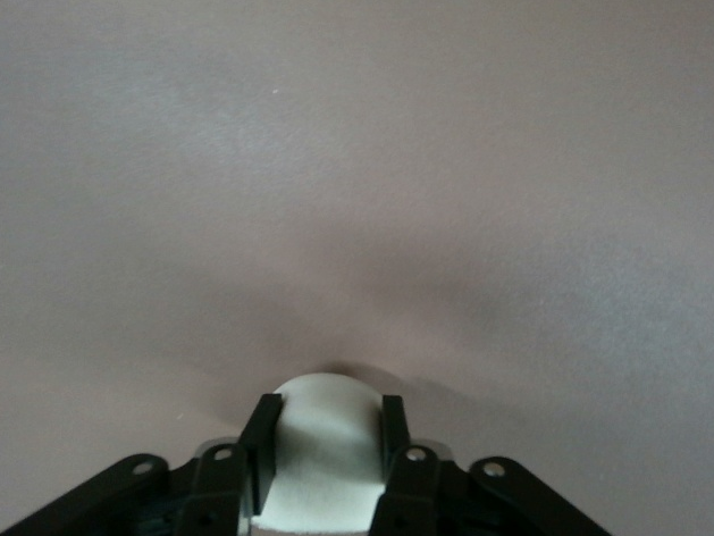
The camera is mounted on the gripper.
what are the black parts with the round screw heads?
the gripper's fingers

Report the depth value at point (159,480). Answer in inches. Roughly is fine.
roughly 4 inches

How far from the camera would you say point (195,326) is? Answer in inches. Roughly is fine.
roughly 7 inches

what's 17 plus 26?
43

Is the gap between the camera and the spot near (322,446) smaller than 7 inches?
yes

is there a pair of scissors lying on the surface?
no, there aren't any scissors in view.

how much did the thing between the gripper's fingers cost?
can't tell from the photo

